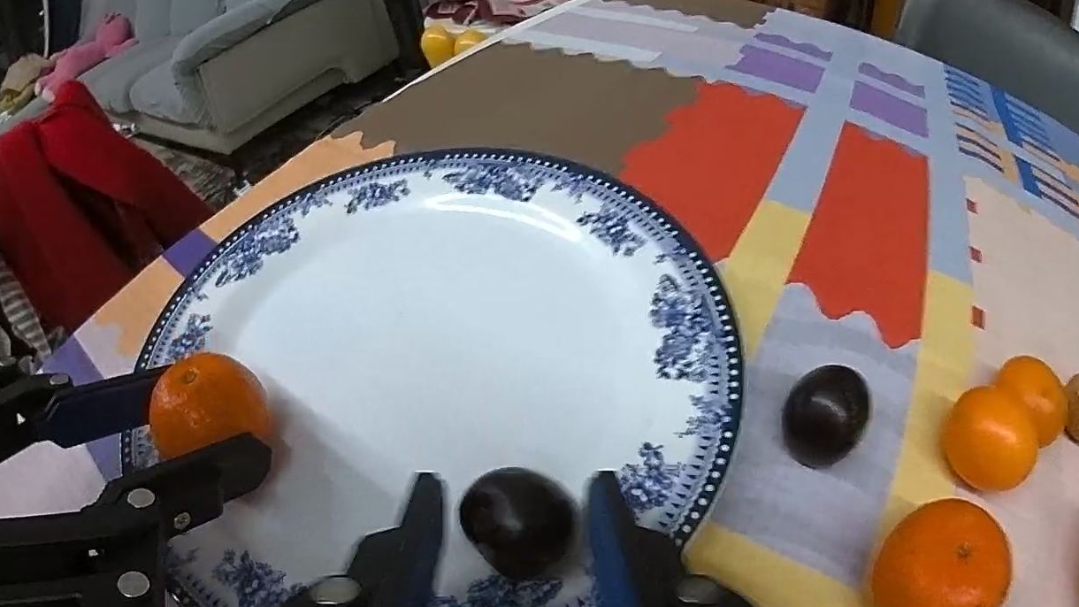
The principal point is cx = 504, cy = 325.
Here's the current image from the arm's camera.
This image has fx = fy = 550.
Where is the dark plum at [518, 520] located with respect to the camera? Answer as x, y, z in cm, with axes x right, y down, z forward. (0.1, 3.9, 11.5)
